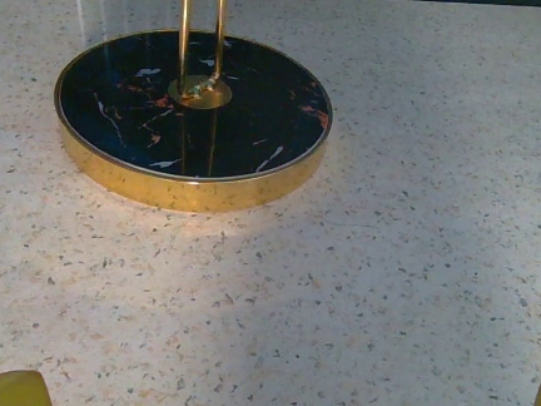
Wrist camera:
Q1. Which is nearer in depth, the point at (x=480, y=187) or the point at (x=145, y=193)? Reply in plain English.
A1. The point at (x=145, y=193).

Q2. Need the farther of the point at (x=252, y=222) and the point at (x=13, y=364) from the camera. Reply in plain English.
A2. The farther one is the point at (x=252, y=222).

Q3. The point at (x=92, y=345): more than 87 millimeters from the lens or not?
A3. Yes

Q4. What's the depth of the point at (x=273, y=260) in this frame? Reply in plain English.
A4. Close to 228 millimeters.

Q5. From where this photo was taken, how far away is the point at (x=204, y=188)? Reply in plain English.
A5. I'd say 233 millimeters.

